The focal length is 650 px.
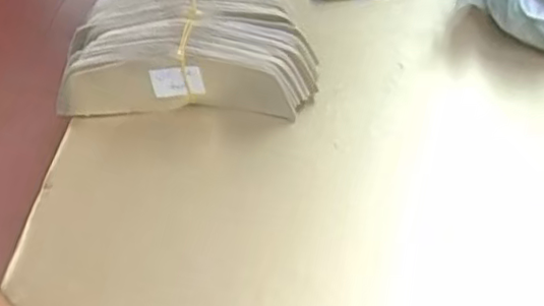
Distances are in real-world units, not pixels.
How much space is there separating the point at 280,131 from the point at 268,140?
1.1cm

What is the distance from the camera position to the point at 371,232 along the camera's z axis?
0.40m

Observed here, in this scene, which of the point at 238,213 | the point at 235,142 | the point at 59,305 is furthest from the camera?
the point at 235,142

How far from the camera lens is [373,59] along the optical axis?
50.4 centimetres

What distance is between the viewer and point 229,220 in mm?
410

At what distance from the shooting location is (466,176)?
41.5 cm

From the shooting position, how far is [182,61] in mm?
434

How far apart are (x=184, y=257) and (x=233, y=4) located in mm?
193

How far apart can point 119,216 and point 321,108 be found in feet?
0.53

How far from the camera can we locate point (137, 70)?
0.44m

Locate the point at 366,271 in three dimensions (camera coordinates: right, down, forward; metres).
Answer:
(0.055, 0.069, 0.375)

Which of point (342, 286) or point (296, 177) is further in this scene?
point (296, 177)

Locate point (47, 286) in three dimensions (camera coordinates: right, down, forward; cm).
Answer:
(-12.8, 7.6, 36.7)

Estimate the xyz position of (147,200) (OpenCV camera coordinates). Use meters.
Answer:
(-0.081, 0.031, 0.423)

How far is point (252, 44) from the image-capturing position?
0.44 metres

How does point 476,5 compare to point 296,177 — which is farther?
point 476,5

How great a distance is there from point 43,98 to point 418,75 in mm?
1352

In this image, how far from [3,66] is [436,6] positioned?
140.6 centimetres

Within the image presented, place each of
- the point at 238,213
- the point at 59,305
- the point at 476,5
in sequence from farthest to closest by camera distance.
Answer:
the point at 476,5 > the point at 238,213 > the point at 59,305

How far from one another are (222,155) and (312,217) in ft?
0.27

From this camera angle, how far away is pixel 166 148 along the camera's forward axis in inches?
17.87

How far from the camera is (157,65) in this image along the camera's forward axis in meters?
0.44
